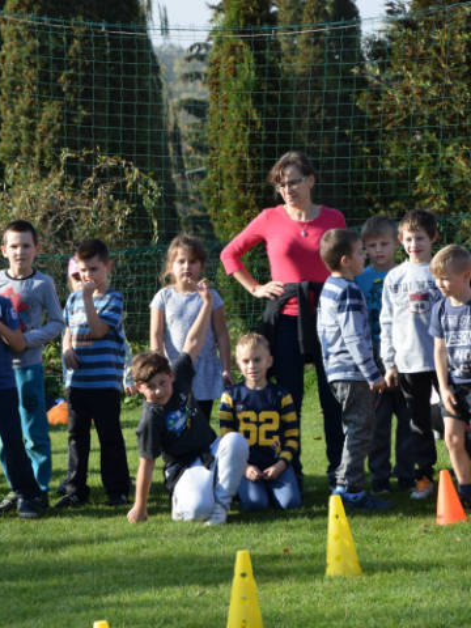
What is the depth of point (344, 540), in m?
9.30
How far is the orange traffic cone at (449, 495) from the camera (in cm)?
1107.0
